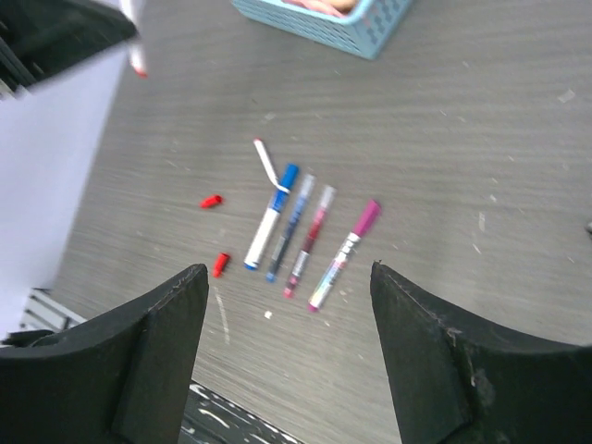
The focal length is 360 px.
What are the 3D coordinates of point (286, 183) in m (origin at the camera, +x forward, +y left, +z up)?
(0.457, 0.006, 0.054)

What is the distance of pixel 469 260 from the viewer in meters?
0.342

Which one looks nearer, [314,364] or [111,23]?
[111,23]

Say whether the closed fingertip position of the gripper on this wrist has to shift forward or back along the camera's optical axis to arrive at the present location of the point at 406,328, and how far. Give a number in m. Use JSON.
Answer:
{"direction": "back", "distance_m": 0.047}

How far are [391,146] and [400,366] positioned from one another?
33.8cm

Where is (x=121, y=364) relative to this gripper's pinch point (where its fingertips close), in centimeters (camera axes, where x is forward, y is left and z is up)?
(-7.3, 3.4, -1.2)

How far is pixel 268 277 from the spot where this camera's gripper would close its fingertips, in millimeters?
301

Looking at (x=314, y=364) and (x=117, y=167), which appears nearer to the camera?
(x=314, y=364)

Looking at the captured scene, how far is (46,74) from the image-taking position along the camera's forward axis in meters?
0.251

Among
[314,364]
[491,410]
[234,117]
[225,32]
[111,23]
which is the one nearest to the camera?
[491,410]

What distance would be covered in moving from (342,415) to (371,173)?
262mm

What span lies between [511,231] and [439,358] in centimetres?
30.4

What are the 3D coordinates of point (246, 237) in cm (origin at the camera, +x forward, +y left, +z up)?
(48.6, 5.9, -1.5)

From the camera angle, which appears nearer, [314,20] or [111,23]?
[111,23]

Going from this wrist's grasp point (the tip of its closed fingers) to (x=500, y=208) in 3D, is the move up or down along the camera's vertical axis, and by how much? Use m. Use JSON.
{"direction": "up", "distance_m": 0.034}

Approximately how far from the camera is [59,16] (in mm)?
241

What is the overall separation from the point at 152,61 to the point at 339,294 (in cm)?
59.8

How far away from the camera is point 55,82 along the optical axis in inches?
27.50

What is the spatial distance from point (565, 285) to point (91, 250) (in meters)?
0.706

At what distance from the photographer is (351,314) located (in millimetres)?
390

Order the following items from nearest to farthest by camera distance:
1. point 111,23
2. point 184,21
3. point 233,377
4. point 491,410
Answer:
point 491,410
point 111,23
point 233,377
point 184,21

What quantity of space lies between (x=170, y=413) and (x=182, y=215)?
1.570ft

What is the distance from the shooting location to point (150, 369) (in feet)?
0.300

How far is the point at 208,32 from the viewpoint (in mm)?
631

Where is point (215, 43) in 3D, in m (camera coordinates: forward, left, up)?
(0.613, 0.128, 0.310)

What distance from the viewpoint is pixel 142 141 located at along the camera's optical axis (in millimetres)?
661

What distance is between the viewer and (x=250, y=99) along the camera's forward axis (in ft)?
1.774
